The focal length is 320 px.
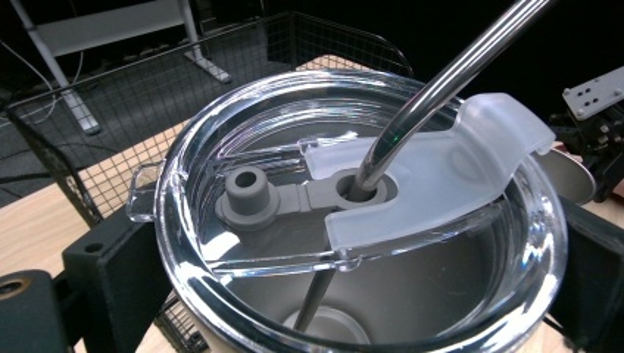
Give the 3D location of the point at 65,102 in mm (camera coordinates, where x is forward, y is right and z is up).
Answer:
(1714, -1335, 404)

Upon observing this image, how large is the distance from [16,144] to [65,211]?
155.7 centimetres

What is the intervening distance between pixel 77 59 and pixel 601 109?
238.6 centimetres

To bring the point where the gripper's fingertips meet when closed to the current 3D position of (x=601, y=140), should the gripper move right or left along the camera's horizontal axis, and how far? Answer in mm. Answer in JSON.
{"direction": "right", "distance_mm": 311}

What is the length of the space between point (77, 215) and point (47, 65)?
6.160 feet

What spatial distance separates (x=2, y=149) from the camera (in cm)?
146.3

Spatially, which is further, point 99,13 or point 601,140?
point 99,13

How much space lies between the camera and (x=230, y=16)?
2.49m

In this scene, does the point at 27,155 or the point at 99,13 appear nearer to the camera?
the point at 27,155

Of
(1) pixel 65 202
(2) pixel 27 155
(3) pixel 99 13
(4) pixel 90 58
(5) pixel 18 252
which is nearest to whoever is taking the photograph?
(5) pixel 18 252

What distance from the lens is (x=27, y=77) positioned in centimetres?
175.3

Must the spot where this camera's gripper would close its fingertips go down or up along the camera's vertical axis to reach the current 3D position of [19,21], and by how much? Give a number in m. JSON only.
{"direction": "up", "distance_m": 0.759}

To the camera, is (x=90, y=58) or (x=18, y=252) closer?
(x=18, y=252)

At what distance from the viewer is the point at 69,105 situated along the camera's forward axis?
66.54 inches

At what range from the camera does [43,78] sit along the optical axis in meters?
1.68

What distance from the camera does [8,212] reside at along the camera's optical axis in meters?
0.38

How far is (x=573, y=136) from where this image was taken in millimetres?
386

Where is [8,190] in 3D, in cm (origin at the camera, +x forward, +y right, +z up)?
(127.6, -122.3, -5.5)

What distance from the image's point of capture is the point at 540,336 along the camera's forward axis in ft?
0.97

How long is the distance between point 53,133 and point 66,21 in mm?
570

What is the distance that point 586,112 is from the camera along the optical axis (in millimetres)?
340

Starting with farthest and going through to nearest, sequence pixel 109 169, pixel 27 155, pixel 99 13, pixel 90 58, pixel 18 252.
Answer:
pixel 90 58, pixel 99 13, pixel 27 155, pixel 109 169, pixel 18 252

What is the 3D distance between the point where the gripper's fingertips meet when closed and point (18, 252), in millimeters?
410

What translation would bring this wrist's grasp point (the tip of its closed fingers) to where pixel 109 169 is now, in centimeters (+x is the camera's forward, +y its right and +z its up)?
(33.2, -29.3, 1.7)

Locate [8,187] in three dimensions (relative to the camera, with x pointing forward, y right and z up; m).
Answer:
(1.296, -1.242, -0.044)

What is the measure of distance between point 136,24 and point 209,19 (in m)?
0.66

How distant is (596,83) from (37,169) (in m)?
1.81
